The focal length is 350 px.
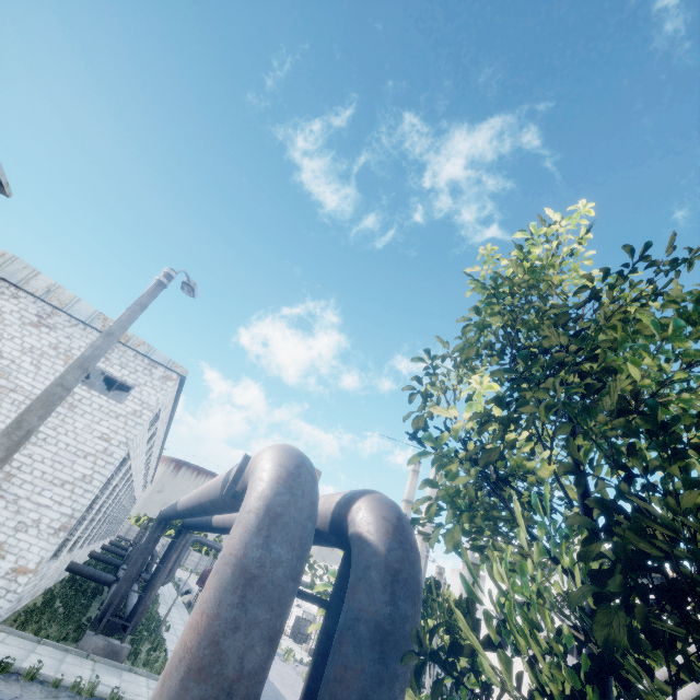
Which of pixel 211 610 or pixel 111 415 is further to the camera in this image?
pixel 111 415

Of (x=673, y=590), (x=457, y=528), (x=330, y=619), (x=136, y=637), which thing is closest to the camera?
(x=673, y=590)

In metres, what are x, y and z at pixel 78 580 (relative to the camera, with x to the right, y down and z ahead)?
(-17.86, 15.13, 23.00)

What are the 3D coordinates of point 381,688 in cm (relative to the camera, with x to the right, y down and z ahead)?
(20, 215, 222)

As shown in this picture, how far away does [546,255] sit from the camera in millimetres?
2795

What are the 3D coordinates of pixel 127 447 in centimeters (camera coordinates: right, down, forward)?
(-1034, 455, 1627)

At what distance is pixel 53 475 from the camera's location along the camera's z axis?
14672 millimetres

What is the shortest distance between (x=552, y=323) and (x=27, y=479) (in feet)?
63.7

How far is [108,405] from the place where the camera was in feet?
54.4

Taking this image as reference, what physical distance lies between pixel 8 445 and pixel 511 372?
7301mm

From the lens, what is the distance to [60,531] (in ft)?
46.3

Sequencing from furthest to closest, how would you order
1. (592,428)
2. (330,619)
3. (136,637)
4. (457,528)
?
(136,637), (330,619), (457,528), (592,428)

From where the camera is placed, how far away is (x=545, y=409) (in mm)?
1392

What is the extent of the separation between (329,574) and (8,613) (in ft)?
58.2

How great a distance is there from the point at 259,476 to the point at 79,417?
17.6 metres

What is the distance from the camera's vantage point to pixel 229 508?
425 cm

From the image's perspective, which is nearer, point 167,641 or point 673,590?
point 673,590

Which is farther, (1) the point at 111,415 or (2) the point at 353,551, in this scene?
(1) the point at 111,415

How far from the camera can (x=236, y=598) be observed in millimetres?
2076

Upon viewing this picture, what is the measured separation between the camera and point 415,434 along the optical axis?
3186 millimetres

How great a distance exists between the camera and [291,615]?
3988 centimetres

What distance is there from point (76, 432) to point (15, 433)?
12365mm

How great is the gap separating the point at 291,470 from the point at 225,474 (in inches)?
79.0
